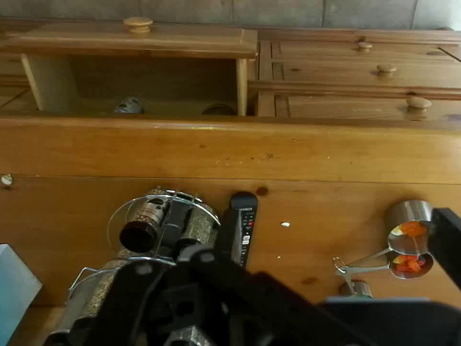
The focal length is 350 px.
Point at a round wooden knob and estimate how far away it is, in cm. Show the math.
Pixel: (137, 23)
Endpoints: (126, 24), (149, 24)
Apparent span = 149 − 126 = 23 px
Physical span ≈ 3.6 cm
Depth = focal length × physical span / apparent span = 350 × 3.6 / 23 = 54.8 cm
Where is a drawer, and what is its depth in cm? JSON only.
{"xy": [297, 106], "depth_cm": 67.3}
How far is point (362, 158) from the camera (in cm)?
50.8
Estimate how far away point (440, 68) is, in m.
0.91
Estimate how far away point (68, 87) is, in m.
0.66
